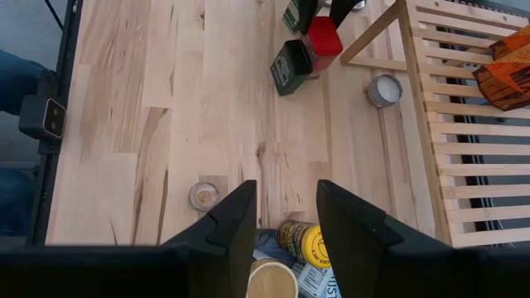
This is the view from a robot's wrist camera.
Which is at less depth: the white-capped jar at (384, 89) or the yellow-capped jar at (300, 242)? yellow-capped jar
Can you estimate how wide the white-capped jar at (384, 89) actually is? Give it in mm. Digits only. 69
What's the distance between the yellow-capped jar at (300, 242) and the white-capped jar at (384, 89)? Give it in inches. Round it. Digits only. 13
